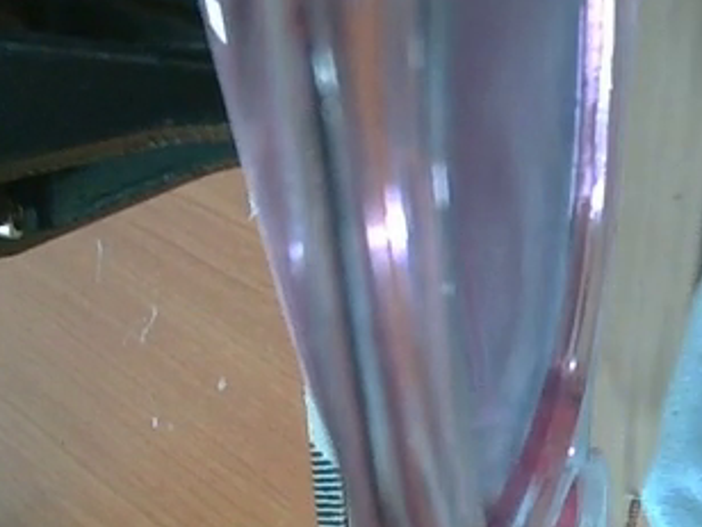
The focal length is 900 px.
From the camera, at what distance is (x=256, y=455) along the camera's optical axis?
0.282 metres

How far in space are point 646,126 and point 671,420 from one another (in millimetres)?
49

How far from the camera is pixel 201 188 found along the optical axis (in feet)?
0.837

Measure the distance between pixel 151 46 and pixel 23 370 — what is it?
0.310 metres

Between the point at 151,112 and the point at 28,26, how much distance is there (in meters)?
0.027

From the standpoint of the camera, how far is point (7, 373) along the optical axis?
16.25 inches

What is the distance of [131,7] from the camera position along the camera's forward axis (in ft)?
0.405

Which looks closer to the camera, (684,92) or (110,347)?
(684,92)

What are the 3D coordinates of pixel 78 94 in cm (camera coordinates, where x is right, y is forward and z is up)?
(-3.2, 11.3, 2.0)

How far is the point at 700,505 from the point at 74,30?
0.401ft

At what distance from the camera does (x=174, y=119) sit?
118mm

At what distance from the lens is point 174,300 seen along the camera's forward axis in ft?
0.941

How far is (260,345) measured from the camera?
0.853 feet

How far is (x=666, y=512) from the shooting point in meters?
0.145

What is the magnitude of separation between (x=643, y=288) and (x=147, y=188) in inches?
3.30

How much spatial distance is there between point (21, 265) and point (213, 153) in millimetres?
245

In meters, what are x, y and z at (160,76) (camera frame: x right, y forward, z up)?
(-0.024, 0.117, 0.024)

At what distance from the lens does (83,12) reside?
12.5cm

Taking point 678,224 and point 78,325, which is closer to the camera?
point 678,224

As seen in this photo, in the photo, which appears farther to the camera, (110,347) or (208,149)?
(110,347)

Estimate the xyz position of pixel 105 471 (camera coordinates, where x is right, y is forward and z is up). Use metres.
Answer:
(-0.096, 0.371, -0.083)
